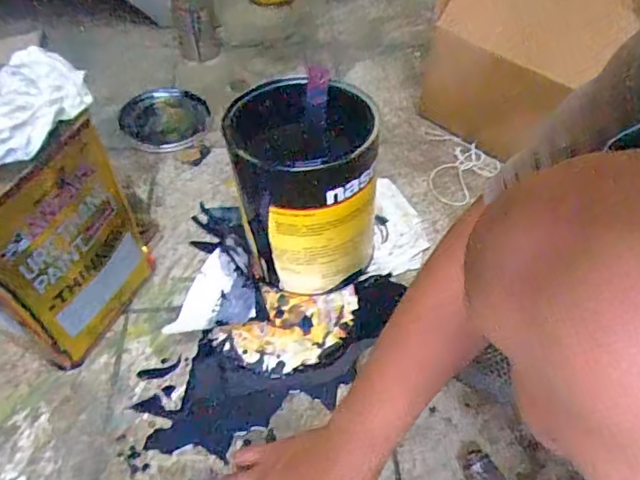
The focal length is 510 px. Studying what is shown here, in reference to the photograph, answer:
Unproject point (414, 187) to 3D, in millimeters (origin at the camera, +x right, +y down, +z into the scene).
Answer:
(146, -81, 787)

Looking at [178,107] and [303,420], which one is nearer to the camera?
[303,420]

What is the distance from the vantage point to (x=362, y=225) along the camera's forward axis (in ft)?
1.909

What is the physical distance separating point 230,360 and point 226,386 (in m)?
0.030

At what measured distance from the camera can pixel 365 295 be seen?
0.651 meters

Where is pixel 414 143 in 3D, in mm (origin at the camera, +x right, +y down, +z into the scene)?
(157, -160, 851)

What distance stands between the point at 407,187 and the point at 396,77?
0.319 metres

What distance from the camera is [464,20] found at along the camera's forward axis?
794 mm

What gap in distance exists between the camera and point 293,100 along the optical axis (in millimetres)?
590

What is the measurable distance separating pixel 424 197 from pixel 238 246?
312 millimetres

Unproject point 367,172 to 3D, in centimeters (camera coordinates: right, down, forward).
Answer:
(4.9, -7.0, 53.4)

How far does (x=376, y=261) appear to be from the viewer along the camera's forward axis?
674mm

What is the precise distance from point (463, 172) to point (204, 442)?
54.1 centimetres

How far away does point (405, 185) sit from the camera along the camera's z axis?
783 millimetres

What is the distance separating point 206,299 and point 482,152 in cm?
50.7

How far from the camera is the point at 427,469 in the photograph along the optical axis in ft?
1.721

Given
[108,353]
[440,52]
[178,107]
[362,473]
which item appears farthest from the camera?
[440,52]

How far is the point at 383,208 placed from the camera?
0.738 m

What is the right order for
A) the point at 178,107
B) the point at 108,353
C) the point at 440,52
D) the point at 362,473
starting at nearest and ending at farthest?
the point at 362,473 → the point at 108,353 → the point at 178,107 → the point at 440,52

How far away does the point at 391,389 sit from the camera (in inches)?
22.71

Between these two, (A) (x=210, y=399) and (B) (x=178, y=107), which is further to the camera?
(B) (x=178, y=107)

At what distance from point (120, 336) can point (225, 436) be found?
0.599 feet
